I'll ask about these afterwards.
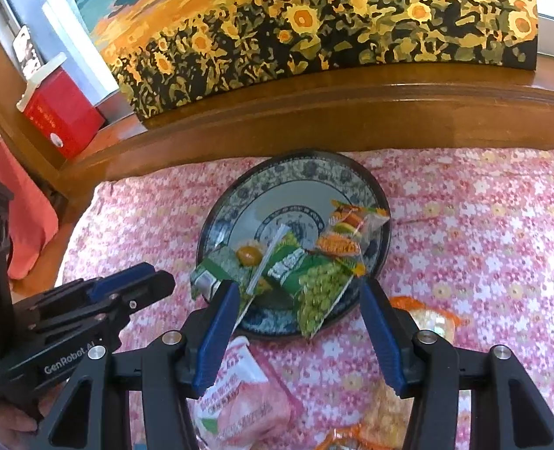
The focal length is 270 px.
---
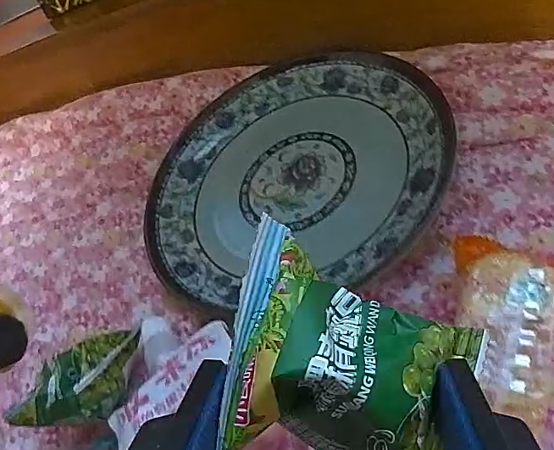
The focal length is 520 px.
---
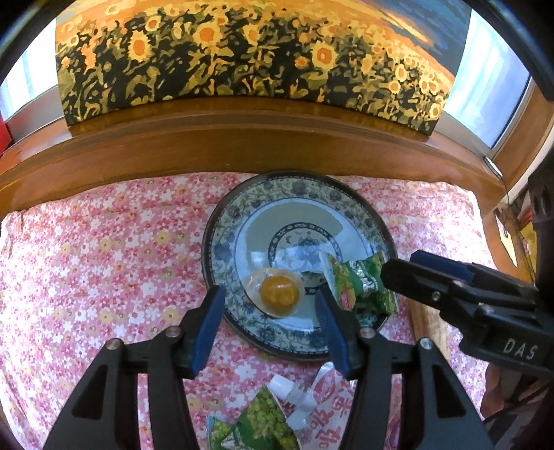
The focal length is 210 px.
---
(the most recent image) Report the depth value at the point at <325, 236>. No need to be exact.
About 194mm.
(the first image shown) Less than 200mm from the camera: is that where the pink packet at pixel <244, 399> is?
yes
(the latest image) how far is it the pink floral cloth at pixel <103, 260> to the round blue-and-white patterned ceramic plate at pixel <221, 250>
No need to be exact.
It's about 112mm.
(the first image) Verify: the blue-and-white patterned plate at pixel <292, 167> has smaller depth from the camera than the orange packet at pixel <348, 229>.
no
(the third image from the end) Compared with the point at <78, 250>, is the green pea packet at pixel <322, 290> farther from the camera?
no
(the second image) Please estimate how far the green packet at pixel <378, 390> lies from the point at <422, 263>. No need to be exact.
roughly 128mm
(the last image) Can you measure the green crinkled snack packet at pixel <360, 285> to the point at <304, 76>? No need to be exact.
Somewhere around 196mm.
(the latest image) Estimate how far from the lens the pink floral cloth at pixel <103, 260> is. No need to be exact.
The depth is 147mm.
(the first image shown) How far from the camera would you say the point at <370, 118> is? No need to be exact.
Somewhere near 204mm.
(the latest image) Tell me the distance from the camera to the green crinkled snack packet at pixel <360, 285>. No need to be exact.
Maybe 136mm.
